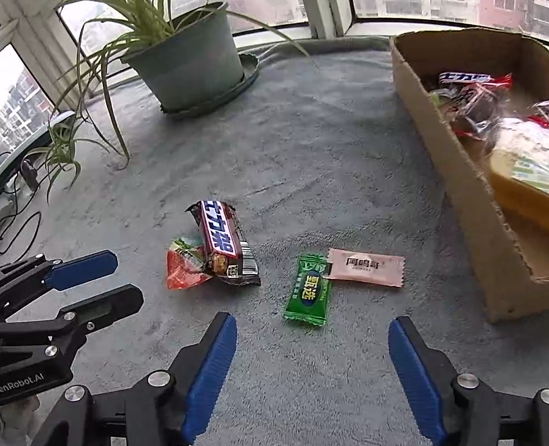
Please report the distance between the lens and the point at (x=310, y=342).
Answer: 0.166 metres
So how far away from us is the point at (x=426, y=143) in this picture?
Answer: 0.211 metres
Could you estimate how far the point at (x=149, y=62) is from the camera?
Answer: 0.291 metres
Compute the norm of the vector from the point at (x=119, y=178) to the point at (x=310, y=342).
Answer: 0.312 metres
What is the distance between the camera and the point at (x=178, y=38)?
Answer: 0.273 metres
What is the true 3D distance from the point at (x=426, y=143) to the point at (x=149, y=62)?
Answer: 0.301 metres
